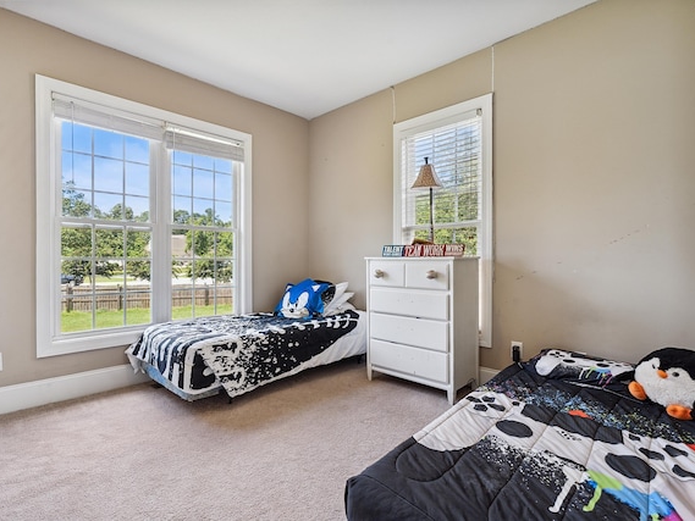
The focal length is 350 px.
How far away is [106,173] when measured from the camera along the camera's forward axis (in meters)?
2.65

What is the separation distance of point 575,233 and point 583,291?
0.37 m

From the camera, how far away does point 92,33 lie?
7.95ft

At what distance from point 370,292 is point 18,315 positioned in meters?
2.41

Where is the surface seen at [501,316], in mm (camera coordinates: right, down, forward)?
(1144, 419, 2626)

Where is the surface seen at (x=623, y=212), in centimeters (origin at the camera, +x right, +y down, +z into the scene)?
(166, -29, 214)

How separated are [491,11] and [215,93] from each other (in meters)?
2.37

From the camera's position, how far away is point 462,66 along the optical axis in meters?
2.81

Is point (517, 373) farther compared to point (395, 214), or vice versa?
point (395, 214)

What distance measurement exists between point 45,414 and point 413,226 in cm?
299

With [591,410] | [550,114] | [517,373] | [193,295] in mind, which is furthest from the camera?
[193,295]

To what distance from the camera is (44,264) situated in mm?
2315

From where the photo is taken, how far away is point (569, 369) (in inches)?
77.1

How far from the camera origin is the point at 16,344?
2.23 metres

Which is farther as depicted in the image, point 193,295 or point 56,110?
point 193,295

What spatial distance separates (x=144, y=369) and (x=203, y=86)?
2.50m

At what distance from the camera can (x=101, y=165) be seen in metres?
2.63

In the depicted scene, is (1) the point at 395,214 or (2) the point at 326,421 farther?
(1) the point at 395,214

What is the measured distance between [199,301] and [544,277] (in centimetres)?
283

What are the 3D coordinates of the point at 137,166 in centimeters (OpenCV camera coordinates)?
(-172, -77, 280)

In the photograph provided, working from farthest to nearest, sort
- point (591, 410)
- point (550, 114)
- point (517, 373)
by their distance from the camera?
point (550, 114)
point (517, 373)
point (591, 410)

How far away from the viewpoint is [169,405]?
7.61 ft

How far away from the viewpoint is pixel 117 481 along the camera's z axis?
1.53m
